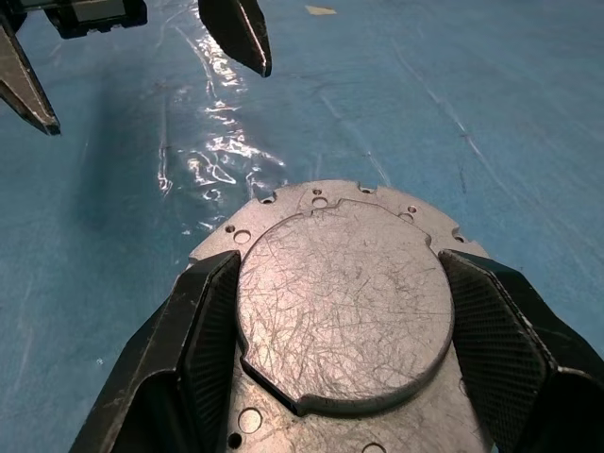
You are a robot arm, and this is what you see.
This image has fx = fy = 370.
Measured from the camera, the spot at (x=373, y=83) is 25.6 cm away.
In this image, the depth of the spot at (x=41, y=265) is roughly 15.6 cm.
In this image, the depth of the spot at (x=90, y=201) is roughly 18.2 cm.
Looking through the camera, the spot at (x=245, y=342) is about 8.2 cm away.
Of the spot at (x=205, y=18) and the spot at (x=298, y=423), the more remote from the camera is the spot at (x=205, y=18).
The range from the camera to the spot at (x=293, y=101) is 24.2 cm.
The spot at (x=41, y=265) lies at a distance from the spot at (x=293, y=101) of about 16.8 cm.
